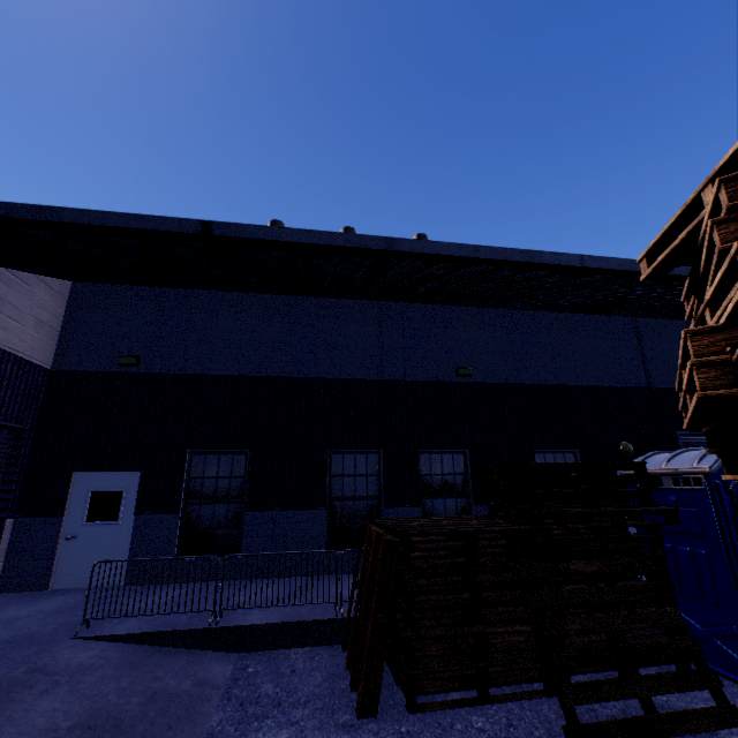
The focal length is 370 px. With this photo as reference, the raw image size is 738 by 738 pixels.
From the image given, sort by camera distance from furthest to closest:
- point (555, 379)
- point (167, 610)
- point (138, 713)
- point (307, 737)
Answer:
point (555, 379)
point (167, 610)
point (138, 713)
point (307, 737)

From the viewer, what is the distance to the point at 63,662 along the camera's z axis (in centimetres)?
491

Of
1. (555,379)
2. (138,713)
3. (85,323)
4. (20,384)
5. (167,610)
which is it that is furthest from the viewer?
(555,379)

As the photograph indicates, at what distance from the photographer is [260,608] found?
673 cm

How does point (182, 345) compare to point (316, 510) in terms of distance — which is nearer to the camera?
point (316, 510)

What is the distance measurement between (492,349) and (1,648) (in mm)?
11987

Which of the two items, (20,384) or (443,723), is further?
(20,384)

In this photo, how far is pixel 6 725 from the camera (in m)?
3.68

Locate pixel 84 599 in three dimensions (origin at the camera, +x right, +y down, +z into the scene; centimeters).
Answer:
(-572, 463, 743)

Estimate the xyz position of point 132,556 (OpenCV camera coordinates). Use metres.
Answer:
(-5.45, 4.31, 8.48)

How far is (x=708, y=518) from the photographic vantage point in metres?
5.17

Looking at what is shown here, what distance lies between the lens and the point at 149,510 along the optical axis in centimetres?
880

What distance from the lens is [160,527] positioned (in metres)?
8.74

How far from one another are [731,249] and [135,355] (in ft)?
36.7

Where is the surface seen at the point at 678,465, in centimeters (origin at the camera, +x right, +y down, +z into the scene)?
(472, 147, 562)

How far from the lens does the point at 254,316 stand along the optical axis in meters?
10.6

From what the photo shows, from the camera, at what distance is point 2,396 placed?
791cm

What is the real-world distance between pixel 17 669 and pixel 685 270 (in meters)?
10.5

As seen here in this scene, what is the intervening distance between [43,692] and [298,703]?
292cm

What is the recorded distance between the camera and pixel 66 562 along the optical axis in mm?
8328

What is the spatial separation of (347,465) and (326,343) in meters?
3.51

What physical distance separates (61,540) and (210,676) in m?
5.89
